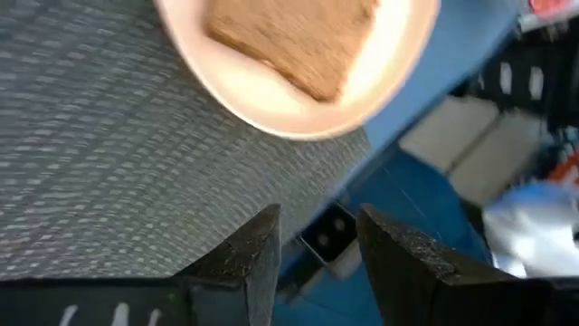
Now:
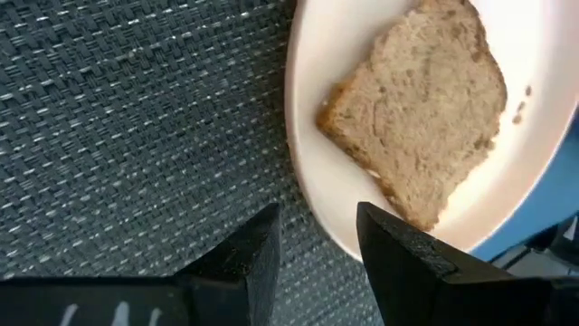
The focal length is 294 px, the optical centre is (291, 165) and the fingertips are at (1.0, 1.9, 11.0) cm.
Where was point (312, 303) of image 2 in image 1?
[258, 179]
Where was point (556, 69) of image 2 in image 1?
out of view
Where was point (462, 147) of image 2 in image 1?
[345, 24]
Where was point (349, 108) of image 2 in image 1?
[226, 12]
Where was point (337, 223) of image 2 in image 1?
[257, 113]
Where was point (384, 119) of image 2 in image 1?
[262, 16]
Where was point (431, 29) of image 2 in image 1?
out of view
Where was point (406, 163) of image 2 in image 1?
[296, 48]
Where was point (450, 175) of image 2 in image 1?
[341, 51]
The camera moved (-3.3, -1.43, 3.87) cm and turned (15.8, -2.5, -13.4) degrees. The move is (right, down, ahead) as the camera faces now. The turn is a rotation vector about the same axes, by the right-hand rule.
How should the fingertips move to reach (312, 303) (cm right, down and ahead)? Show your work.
Match in image 1: (258, 179)
Lens distortion: small
With the camera's turn undone = (258, 179) rotated by (-15.8, 2.5, 13.4) degrees = (257, 255)
Parallax in x = 257 - 312 = -55 px
Pixels from centre = 257 - 291 = -34 px
Depth = (focal length × move right - pixels from centre × move ahead) / parallax = (294 × (-3.3) - (-34) × 3.87) / (-55) = (-970.2 - (-131.58)) / (-55) = -838.62 / (-55) = 15.2 cm
Right of the camera = (x - centre x) × depth / focal length = (312 - 291) × 15.2 / 294 = 1.1 cm
Down from the camera = (y - centre y) × depth / focal length = (303 - 165) × 15.2 / 294 = 7.1 cm
Offset = (right, down, depth) - fingertips = (1.1, 7.1, 15.2) - (1.0, 1.9, 11.0) = (0.1, 5.2, 4.2) cm
Between the fingers? no
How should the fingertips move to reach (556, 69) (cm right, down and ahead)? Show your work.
Match in image 1: out of view, so can't triangulate
Depth by eye ≈ 16.4 cm
Right of the camera ≈ 15.0 cm
Down from the camera ≈ -5.5 cm
Offset = (right, down, depth) - fingertips = (15.0, -5.5, 16.4) - (1.0, 1.9, 11.0) = (14.0, -7.4, 5.4) cm
Between the fingers? no
